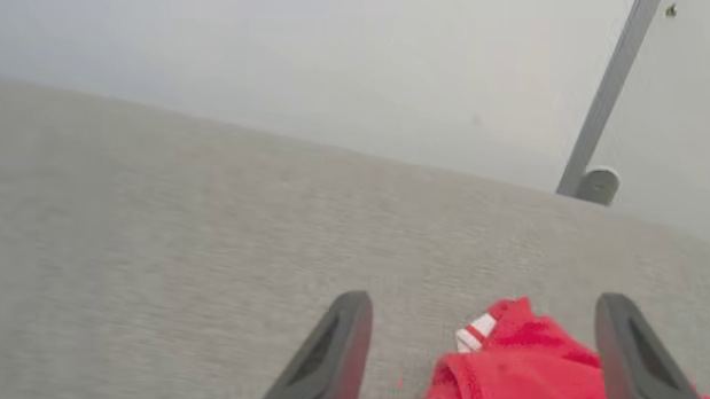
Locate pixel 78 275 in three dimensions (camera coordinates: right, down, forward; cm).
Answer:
(-11.8, 3.4, 27.4)

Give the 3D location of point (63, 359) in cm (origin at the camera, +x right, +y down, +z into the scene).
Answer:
(-11.0, 6.2, 23.9)

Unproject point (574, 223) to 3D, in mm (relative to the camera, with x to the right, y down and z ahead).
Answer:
(144, 14, 359)

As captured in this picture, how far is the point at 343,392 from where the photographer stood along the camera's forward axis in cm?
8.9

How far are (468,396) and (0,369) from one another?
17.7 cm

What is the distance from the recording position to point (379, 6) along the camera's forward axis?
50.6cm

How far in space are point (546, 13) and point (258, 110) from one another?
0.287m

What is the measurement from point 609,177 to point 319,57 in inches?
12.96

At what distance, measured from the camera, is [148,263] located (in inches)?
11.15

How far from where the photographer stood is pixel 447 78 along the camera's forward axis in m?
0.530

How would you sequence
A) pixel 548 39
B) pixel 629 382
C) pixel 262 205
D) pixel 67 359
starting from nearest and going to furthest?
pixel 629 382, pixel 67 359, pixel 262 205, pixel 548 39

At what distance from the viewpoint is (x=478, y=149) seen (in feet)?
1.856

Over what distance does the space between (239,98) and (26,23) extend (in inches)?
7.54

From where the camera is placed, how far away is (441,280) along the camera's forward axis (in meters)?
0.296

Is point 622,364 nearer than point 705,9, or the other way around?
point 622,364

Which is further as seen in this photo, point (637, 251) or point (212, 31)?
point (212, 31)

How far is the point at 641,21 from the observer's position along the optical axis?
45.8cm

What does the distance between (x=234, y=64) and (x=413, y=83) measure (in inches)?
6.51

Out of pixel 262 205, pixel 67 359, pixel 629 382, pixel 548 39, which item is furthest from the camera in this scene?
pixel 548 39

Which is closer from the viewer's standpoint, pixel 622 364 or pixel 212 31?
pixel 622 364

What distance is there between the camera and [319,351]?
0.095 metres

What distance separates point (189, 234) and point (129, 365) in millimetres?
80

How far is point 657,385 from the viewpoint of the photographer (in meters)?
0.077
